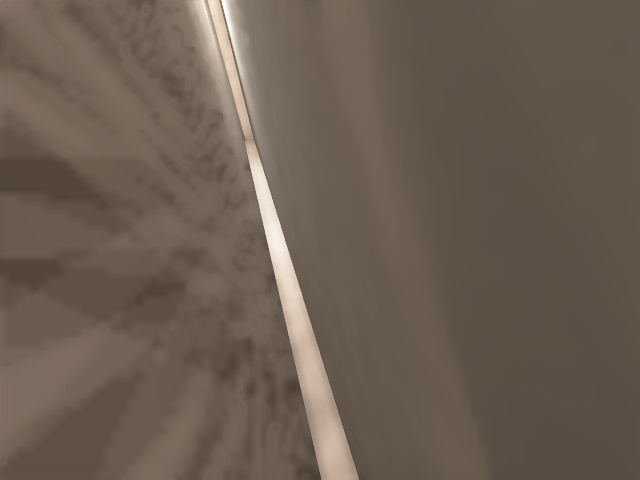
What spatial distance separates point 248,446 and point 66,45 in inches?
10.50

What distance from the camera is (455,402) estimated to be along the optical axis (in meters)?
0.146

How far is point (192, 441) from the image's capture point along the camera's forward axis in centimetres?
11.6

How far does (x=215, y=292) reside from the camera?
215 millimetres

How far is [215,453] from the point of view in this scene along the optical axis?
0.136 meters

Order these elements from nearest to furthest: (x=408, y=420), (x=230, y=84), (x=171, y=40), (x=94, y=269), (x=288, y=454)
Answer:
1. (x=94, y=269)
2. (x=408, y=420)
3. (x=171, y=40)
4. (x=288, y=454)
5. (x=230, y=84)

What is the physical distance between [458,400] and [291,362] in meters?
0.978

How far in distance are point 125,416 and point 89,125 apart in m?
0.112

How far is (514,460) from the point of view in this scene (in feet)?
0.363

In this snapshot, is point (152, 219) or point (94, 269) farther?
point (152, 219)

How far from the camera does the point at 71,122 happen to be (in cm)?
9.1

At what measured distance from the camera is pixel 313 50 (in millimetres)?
227

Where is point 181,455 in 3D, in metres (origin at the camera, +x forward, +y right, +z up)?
(0.105, -0.060, -0.093)

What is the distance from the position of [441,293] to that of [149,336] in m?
0.142

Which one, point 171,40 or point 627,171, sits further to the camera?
point 171,40

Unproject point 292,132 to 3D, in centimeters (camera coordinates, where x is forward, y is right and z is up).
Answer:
(43.7, -4.9, 19.3)

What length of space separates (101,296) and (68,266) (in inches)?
0.59

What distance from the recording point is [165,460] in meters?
0.094

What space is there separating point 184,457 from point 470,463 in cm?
16.1

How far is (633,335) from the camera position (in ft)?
0.198

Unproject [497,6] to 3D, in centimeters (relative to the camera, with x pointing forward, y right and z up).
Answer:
(7.1, 5.2, 6.8)

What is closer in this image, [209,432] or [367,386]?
[209,432]

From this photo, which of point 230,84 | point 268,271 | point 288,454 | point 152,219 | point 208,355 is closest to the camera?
point 152,219
